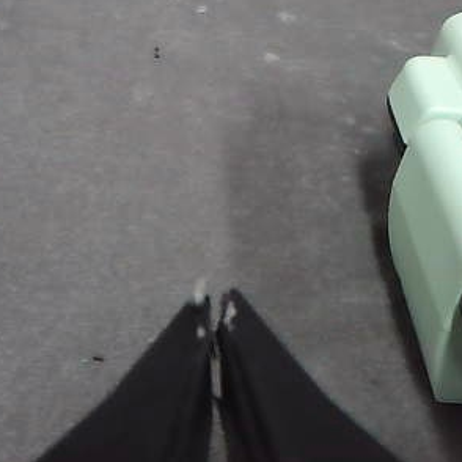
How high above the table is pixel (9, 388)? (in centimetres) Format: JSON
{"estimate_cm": 0.0}

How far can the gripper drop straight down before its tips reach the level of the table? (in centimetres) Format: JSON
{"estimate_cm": 11.4}

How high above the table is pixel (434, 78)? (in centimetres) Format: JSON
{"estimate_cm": 7.6}

